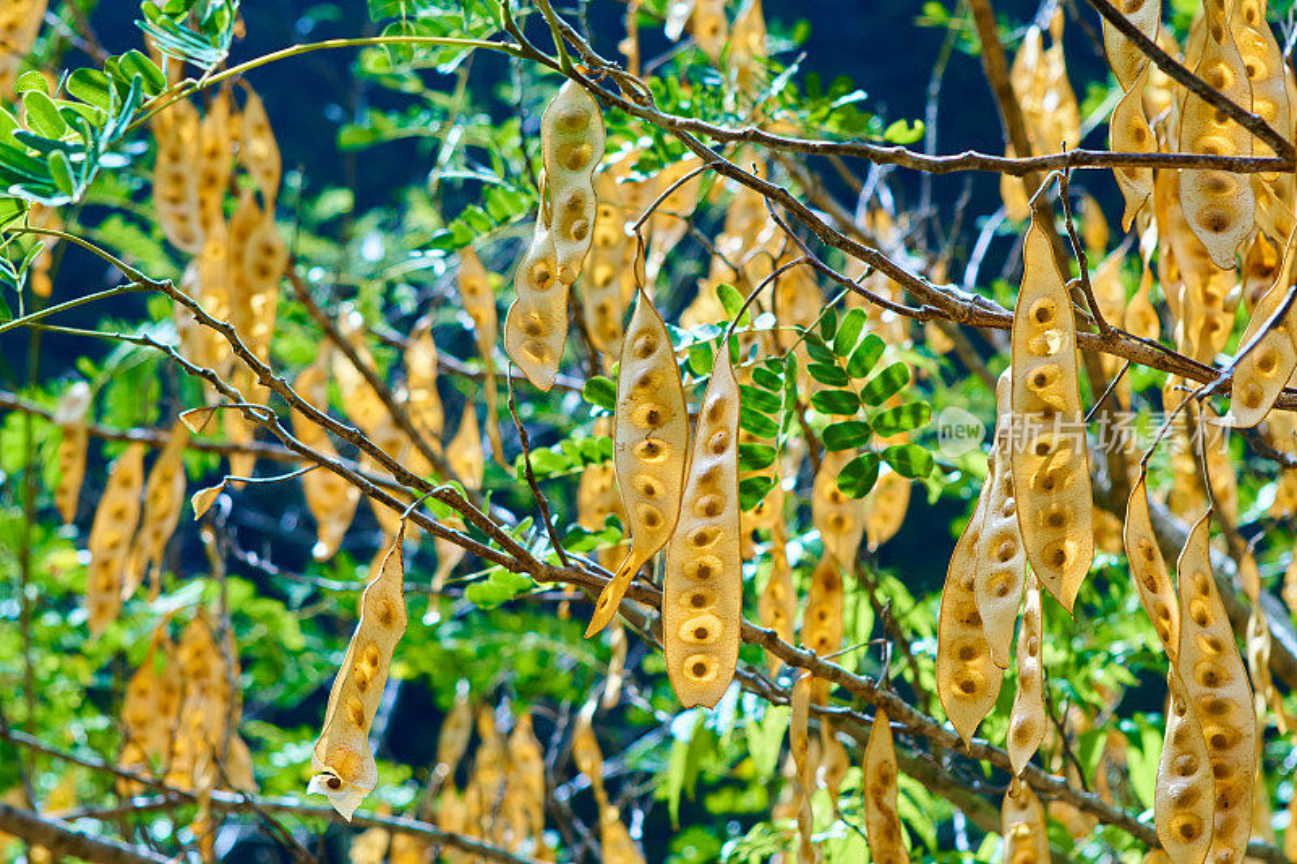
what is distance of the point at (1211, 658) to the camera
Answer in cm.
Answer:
68.4 cm or so.
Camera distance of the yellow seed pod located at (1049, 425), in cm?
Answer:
Maybe 64.2 cm.
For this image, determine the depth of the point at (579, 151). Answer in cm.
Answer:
69.4 cm, roughly.
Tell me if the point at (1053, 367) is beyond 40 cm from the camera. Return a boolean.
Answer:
true
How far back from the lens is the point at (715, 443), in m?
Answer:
The depth is 0.671 m.
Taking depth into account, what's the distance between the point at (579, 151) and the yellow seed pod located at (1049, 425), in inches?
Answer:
8.3 in or so.
